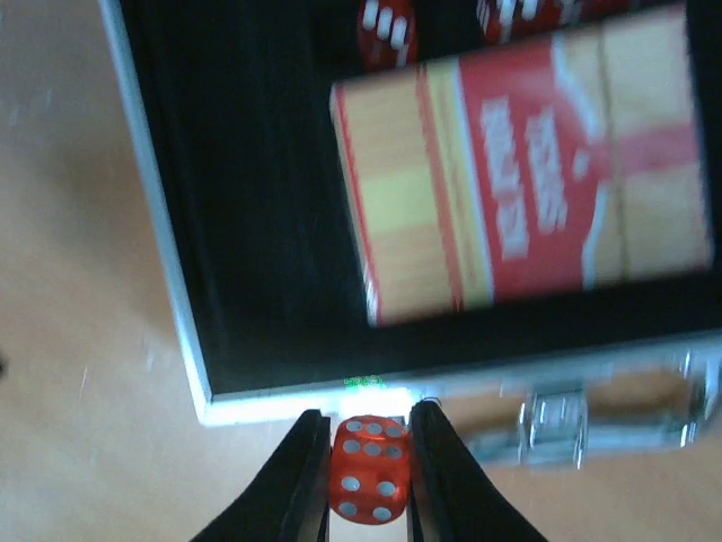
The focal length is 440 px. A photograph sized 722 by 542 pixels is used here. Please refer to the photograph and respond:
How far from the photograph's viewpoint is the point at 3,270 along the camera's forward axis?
0.172 m

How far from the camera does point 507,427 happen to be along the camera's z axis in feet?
0.493

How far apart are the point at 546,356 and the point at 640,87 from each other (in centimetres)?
7.3

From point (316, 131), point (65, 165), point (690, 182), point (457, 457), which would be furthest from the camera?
point (65, 165)

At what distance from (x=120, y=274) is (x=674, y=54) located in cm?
18.6

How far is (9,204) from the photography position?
0.168m

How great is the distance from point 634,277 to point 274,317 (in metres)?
0.108

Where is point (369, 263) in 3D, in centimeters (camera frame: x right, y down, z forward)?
(0.2, -0.2, 12.7)

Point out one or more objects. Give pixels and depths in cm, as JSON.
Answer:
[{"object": "red die", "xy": [368, 482], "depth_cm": 8.0}, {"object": "case wall", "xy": [168, 260], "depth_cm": 12.8}, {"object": "card deck", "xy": [530, 192], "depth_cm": 11.7}, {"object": "latch", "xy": [553, 425], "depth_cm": 13.1}]

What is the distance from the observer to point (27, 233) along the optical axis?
169mm

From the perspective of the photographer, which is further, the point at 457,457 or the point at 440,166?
the point at 440,166

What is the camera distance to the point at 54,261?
0.554 feet

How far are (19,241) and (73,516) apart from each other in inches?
4.55

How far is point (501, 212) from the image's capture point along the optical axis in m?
0.119

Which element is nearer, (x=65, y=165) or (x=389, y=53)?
(x=389, y=53)

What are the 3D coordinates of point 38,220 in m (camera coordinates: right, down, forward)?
(-0.124, -0.019, 0.167)

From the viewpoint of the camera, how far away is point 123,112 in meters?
0.157

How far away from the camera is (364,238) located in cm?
12.6
